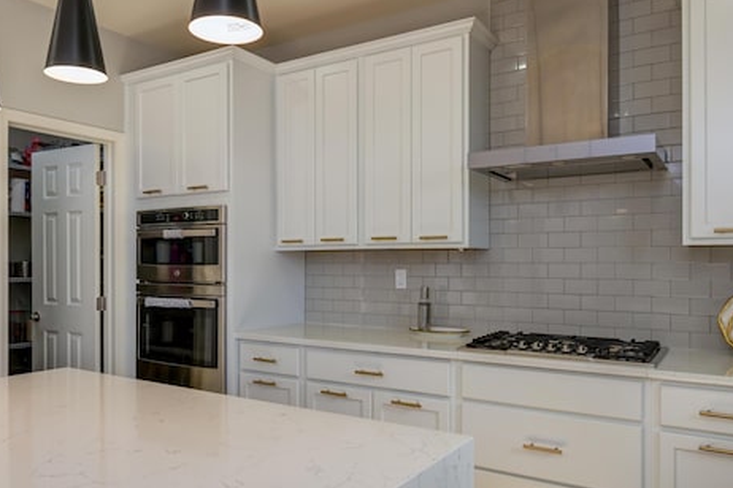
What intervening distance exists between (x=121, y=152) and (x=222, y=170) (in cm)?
85

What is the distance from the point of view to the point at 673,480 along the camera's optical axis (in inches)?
89.4

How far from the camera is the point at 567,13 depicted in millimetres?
2887

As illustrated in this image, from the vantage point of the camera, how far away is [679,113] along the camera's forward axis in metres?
2.87

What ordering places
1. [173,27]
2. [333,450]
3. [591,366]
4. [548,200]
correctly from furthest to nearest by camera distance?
[173,27], [548,200], [591,366], [333,450]

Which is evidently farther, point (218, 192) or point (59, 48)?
point (218, 192)

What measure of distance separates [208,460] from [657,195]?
96.9 inches

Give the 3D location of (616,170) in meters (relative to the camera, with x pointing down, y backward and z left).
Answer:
(-0.34, -2.96, -1.18)

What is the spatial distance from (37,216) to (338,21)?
2509 mm

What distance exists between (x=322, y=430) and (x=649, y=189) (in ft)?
7.09

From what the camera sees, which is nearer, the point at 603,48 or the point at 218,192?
the point at 603,48

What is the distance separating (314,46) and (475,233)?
175 cm

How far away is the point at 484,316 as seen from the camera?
335 cm

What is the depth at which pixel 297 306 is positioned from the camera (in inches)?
156

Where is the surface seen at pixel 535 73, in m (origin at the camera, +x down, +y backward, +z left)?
(-0.79, -2.94, -0.79)

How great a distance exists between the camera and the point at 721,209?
8.10 ft

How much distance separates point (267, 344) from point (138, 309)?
1009 millimetres

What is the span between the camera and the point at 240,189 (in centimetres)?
350

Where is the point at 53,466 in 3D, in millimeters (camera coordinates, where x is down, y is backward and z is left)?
(438, -1170, 615)

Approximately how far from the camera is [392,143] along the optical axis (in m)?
3.30

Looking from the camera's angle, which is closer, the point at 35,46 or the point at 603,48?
the point at 603,48

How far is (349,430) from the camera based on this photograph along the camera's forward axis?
1.46m

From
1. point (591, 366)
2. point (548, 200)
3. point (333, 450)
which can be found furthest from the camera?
point (548, 200)
